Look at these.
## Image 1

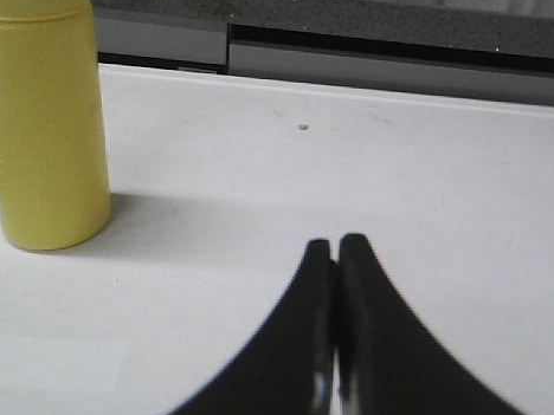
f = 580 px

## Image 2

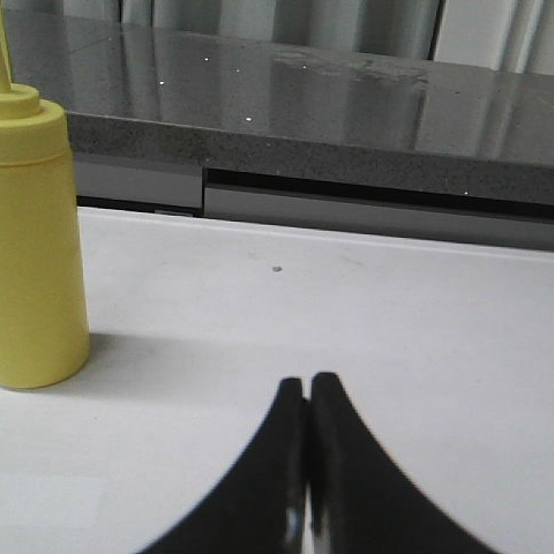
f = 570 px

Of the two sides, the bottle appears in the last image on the left.
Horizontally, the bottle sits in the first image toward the left.
